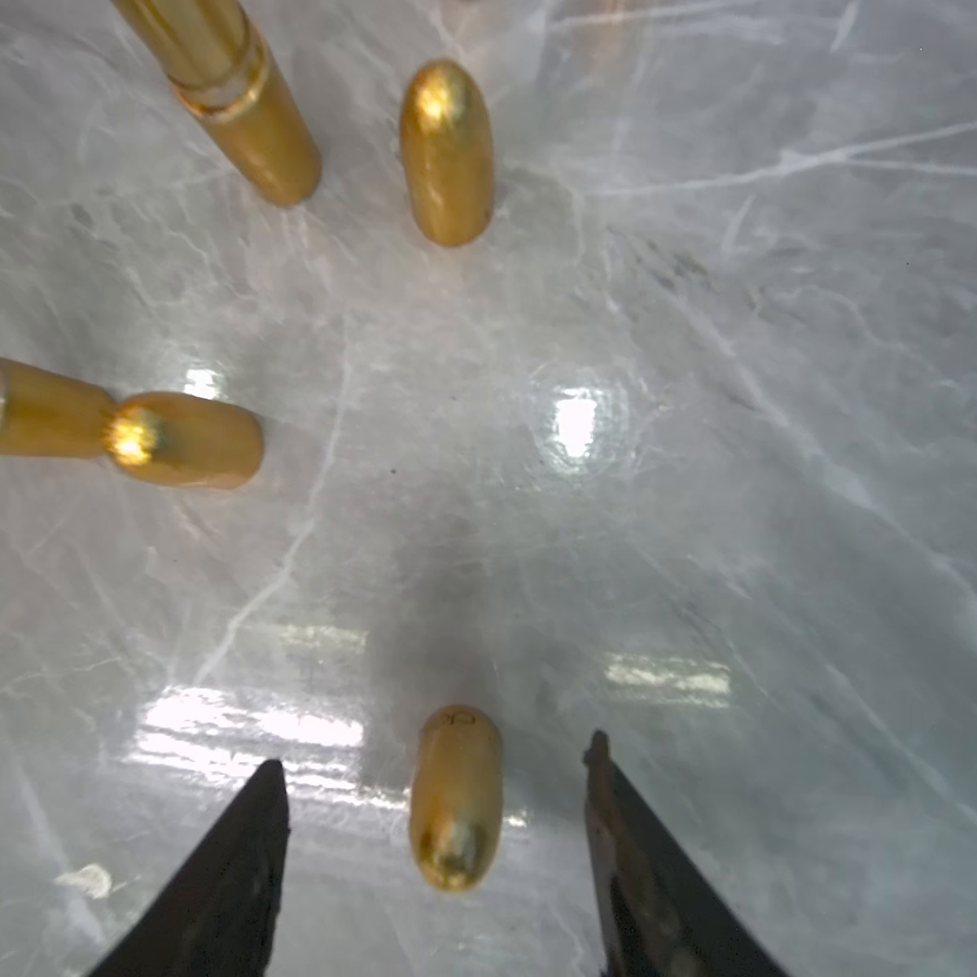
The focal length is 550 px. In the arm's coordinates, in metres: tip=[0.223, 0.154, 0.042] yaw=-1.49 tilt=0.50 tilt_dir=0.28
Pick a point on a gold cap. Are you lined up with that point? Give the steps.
Gold cap: at (456, 804)
Where the gripper would land: (444, 773)
Gap right in the image ≈ 0.003 m
Gap up in the image ≈ -0.003 m
Image right, in the arm's axes = (cos(yaw), sin(yaw)) = (cos(-1.49), sin(-1.49)) = (0.081, -0.997)
Image up, in the arm's axes = (-sin(yaw), cos(yaw)) = (0.997, 0.081)
Move = gap right × image right + gap up × image up = 0.003 × (0.081, -0.997) + (-0.003) × (0.997, 0.081) = (-0.003, -0.003) m
Goal = tip + move = (0.223, 0.154) + (-0.003, -0.003) = (0.220, 0.151) m
Distance to move = √((-0.003)² + (-0.003)²) = 0.004 m
Lined up (within 0.02 m)? 0.004 < 0.02, so yes
